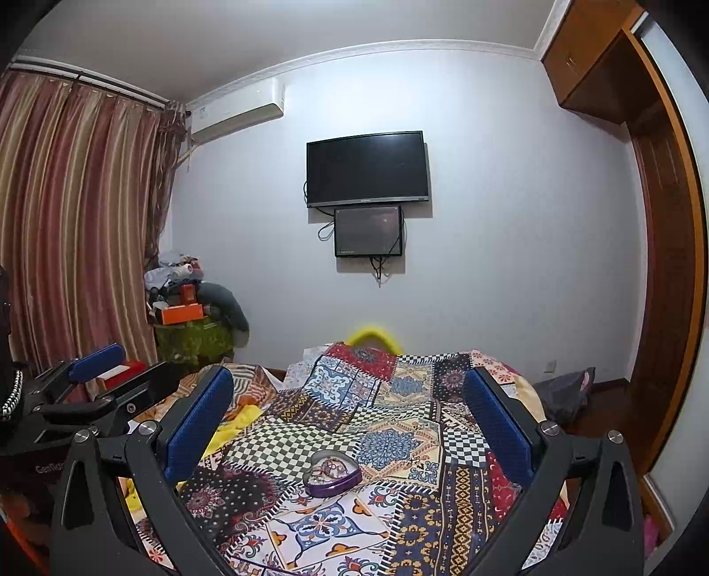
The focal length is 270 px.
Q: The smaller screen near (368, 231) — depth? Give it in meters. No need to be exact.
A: roughly 1.54 meters
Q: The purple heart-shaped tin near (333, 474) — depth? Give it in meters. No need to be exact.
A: roughly 0.40 meters
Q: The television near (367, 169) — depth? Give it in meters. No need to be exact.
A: roughly 1.49 meters
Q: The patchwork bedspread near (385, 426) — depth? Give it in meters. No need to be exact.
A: roughly 0.57 meters
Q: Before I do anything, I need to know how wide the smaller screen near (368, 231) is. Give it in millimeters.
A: roughly 387 millimeters
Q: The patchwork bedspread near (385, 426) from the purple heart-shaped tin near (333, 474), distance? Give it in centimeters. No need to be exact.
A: roughly 20 centimeters
